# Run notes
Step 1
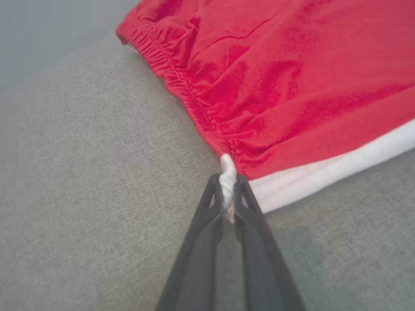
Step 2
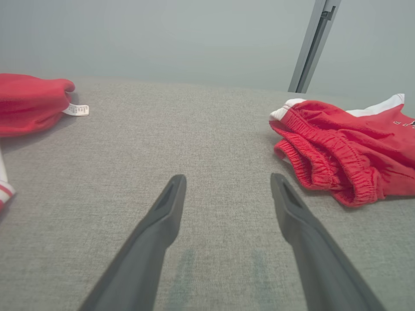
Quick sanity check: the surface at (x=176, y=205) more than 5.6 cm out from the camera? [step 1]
Yes.

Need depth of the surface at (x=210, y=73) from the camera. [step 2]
65.0 cm.

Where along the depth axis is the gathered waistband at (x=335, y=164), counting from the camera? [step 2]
17.2 cm.

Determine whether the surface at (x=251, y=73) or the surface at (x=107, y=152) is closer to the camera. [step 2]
The surface at (x=107, y=152).

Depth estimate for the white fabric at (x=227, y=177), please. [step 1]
10.1 cm.

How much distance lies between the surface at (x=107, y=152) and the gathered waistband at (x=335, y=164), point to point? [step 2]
21.1 cm.

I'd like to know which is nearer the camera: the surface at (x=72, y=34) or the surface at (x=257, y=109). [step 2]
The surface at (x=257, y=109).

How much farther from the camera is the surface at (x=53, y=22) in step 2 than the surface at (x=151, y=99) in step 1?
39.1 cm.

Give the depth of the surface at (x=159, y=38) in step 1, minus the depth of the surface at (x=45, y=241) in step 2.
2.2 cm.

